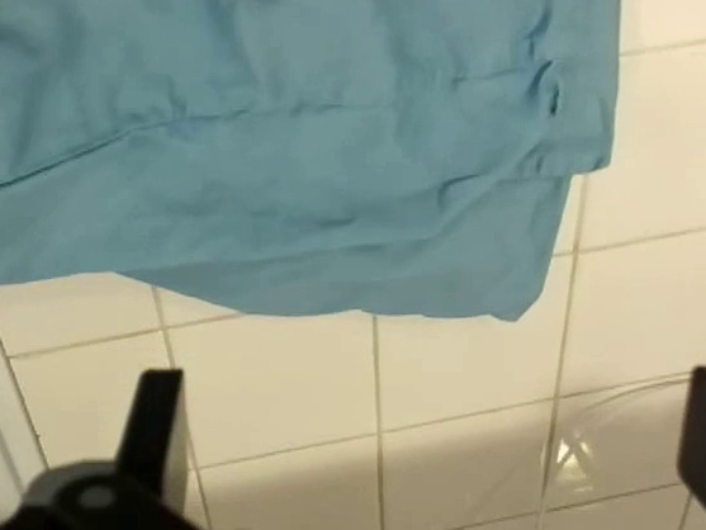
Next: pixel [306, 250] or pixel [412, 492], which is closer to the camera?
pixel [306, 250]
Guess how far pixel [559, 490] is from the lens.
650 mm
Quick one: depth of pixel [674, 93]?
474 mm
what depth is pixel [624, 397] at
606 mm
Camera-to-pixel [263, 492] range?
579 mm
